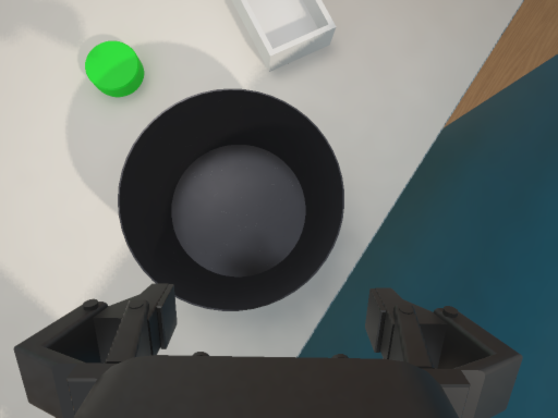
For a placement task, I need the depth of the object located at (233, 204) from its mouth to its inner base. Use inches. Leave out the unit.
4
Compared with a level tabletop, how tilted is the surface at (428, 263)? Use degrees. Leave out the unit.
90
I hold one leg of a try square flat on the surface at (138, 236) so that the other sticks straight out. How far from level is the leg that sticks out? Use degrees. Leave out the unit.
4
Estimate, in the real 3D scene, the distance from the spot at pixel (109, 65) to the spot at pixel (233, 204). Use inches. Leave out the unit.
9
